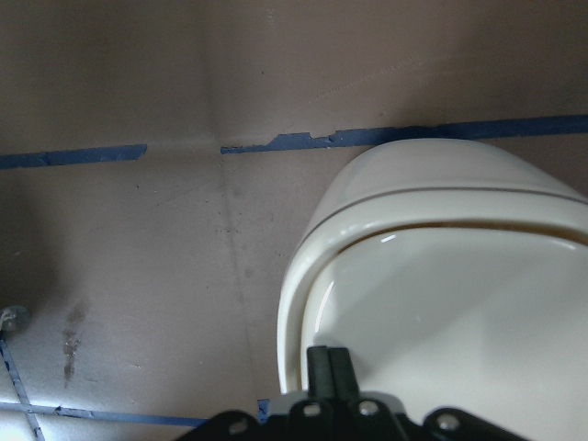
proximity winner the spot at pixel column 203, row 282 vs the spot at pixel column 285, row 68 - The spot at pixel column 285, row 68
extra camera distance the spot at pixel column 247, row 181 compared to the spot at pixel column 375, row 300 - 140 mm
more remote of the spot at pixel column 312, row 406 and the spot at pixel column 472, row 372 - The spot at pixel column 472, row 372
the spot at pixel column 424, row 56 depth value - 235 mm
